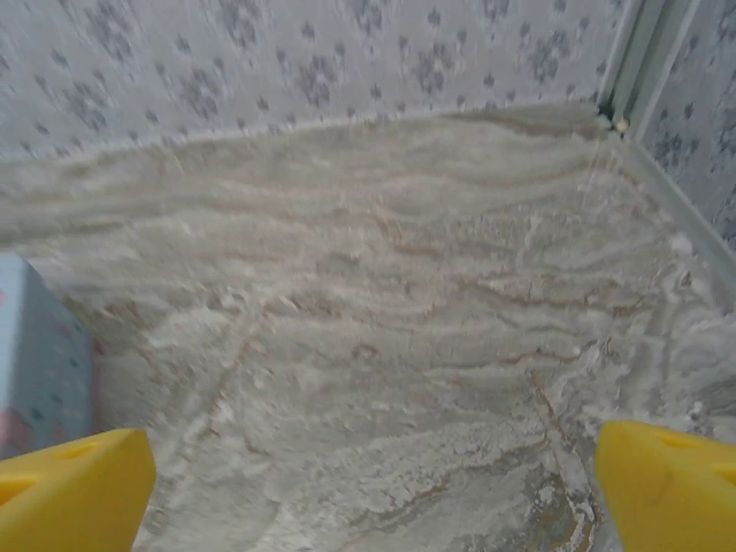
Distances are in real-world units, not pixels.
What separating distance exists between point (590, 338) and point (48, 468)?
26.7 cm

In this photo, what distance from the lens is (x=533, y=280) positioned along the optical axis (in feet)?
0.982

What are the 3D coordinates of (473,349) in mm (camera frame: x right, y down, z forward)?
(62, 43, 268)

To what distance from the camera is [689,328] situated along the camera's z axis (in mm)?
266

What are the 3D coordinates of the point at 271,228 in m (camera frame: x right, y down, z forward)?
(-0.077, -0.038, 0.354)

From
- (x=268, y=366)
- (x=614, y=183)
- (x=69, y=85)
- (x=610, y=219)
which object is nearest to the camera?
(x=268, y=366)

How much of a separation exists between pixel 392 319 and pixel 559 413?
0.359 ft

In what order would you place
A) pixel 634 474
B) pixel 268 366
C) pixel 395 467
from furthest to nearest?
pixel 268 366 → pixel 395 467 → pixel 634 474

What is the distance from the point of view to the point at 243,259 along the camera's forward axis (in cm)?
33.3

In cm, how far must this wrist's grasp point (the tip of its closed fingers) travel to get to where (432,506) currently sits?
14.4

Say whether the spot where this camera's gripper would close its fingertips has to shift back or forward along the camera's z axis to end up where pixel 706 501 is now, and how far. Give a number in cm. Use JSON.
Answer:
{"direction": "back", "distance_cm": 2.8}

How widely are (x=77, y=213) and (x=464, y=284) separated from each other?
13.09 inches

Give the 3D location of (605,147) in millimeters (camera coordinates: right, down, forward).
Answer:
(207, -113, 391)

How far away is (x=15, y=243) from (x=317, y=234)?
0.253 m

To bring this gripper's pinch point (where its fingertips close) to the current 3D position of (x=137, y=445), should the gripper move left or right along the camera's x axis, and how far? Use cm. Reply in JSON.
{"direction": "left", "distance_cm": 4.8}

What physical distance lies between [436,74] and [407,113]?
4.8 cm

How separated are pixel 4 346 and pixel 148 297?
0.117m

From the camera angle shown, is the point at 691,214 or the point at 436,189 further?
the point at 691,214

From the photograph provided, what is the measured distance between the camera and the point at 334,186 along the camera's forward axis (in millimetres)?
383

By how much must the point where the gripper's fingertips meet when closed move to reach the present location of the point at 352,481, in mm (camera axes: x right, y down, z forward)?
(-10, 67, 130)

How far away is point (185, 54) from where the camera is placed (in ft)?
1.366

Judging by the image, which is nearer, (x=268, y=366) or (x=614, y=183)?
(x=268, y=366)

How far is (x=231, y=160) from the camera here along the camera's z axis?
1.383 feet

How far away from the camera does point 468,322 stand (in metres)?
0.281

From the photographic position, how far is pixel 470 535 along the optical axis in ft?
0.668

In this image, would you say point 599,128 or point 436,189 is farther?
point 599,128

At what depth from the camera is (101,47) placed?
0.407 metres
